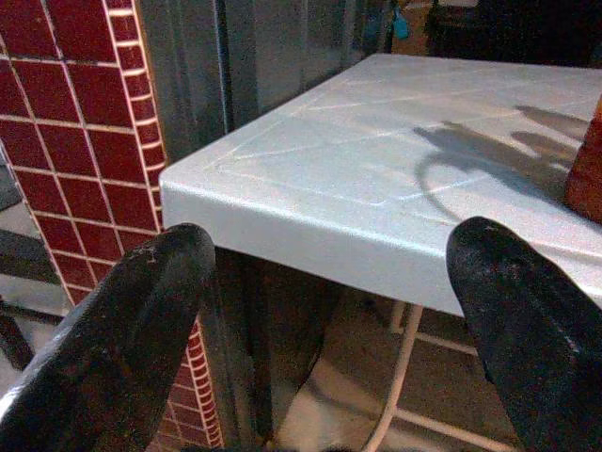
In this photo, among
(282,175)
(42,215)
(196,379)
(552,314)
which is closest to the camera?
(552,314)

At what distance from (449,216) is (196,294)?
0.190 metres

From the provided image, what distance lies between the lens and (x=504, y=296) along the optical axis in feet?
0.247

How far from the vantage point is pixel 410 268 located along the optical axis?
223 millimetres

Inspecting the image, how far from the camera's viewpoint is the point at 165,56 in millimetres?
297

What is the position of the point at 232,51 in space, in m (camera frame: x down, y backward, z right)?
(-0.170, -0.381, -0.070)

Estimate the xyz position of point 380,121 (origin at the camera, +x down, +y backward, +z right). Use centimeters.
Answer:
(-10.8, -40.7, 8.1)

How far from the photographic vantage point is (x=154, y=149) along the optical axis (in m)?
0.313

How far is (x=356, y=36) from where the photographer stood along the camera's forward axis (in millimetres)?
729

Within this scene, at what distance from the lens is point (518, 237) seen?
8.8 centimetres

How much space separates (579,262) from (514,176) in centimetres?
10.6

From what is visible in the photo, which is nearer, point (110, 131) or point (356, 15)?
point (110, 131)

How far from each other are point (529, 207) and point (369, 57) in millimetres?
605

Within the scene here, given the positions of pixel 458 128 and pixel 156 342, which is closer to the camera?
pixel 156 342

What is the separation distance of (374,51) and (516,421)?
0.938m

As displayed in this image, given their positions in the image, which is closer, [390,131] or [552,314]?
[552,314]

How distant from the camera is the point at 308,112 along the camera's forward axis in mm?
423

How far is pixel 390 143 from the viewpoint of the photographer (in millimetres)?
347

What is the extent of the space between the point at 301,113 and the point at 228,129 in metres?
0.081

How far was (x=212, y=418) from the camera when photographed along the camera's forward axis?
52.7 centimetres

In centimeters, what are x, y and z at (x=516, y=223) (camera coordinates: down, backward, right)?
(0.0, -23.3, 13.0)

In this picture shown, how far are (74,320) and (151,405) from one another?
0.021 metres

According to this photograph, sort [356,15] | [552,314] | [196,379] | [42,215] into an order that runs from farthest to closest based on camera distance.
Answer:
[356,15], [196,379], [42,215], [552,314]
